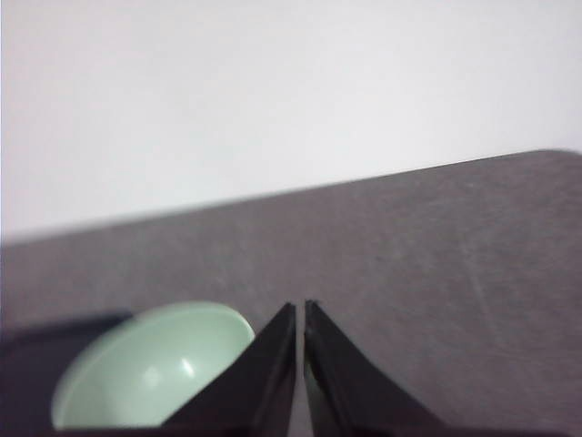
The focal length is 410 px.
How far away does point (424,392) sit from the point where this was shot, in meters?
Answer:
roughly 0.294 meters
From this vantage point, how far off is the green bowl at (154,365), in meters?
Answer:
roughly 0.356 meters
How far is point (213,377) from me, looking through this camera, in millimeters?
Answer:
roughly 354 millimeters
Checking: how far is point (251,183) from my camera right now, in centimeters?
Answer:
roughly 72.6 centimeters
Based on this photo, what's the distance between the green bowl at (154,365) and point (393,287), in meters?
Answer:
roughly 0.235 meters
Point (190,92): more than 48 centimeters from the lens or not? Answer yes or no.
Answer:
yes
